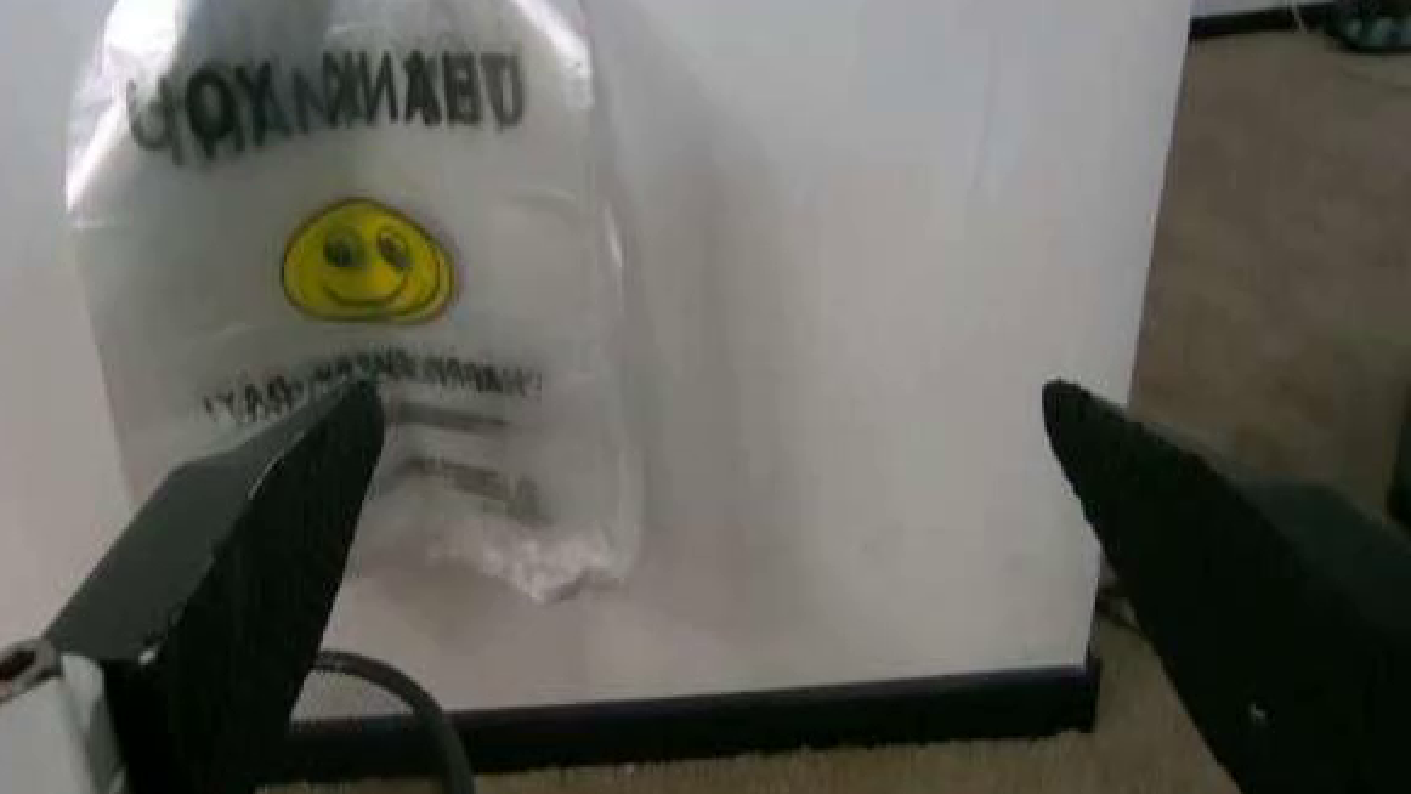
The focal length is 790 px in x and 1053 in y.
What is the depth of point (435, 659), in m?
0.652
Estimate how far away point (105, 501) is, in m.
0.606
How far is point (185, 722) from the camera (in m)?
0.073
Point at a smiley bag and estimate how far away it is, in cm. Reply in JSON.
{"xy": [333, 163], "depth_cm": 49.3}
